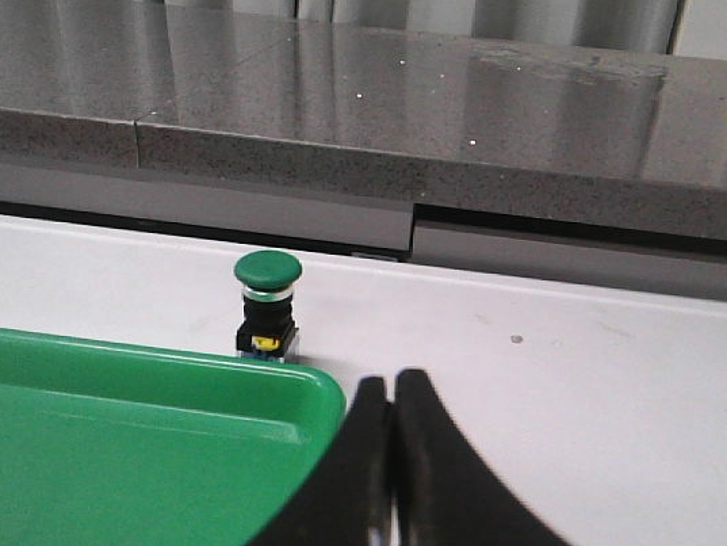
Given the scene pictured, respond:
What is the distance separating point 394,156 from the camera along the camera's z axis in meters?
0.505

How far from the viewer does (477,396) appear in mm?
414

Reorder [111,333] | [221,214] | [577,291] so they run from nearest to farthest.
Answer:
[111,333] < [577,291] < [221,214]

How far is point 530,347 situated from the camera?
46.1 cm

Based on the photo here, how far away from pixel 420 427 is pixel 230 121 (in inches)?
19.23

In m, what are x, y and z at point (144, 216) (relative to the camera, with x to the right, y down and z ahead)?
(-0.187, -0.049, 0.577)

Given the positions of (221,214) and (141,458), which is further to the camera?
(221,214)

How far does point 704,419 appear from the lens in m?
0.407

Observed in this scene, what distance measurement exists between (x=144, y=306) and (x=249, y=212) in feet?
0.412

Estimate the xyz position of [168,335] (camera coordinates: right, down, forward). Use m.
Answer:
(-0.129, 0.041, 0.450)

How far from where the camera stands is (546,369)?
441 mm

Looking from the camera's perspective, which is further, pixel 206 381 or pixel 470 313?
pixel 470 313

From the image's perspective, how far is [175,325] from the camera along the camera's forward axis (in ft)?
1.509

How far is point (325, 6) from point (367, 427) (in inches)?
39.39

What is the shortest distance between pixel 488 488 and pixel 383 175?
17.62 inches

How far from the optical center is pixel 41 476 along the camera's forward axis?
1.110 feet

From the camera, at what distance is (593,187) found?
0.492 m

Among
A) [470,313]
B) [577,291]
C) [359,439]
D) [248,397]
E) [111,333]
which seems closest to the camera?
[359,439]

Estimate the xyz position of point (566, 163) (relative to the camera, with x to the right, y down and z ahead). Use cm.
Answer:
(15.8, -8.5, 51.2)

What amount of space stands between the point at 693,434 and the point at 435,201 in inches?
9.40

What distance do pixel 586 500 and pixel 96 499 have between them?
0.793 feet

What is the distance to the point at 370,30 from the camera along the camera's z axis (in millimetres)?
953

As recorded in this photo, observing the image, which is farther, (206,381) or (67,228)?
(67,228)
